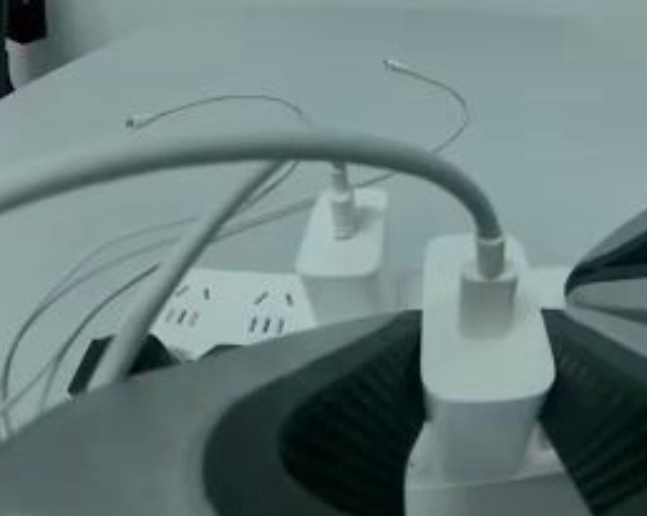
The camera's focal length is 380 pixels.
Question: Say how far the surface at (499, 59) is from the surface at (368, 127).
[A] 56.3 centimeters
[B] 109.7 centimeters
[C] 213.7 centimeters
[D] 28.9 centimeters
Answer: [D]

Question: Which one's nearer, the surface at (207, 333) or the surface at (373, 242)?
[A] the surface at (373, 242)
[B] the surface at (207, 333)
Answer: [A]

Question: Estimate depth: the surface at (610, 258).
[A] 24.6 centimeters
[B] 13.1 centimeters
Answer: [B]

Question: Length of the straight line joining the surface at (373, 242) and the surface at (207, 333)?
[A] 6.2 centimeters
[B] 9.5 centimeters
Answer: [B]

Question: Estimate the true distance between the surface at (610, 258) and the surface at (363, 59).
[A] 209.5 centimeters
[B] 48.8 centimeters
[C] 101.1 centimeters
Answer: [B]

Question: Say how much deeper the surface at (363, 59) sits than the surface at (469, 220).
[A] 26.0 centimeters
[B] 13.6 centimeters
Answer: [A]

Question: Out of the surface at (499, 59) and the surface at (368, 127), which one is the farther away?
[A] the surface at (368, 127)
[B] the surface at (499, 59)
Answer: [B]

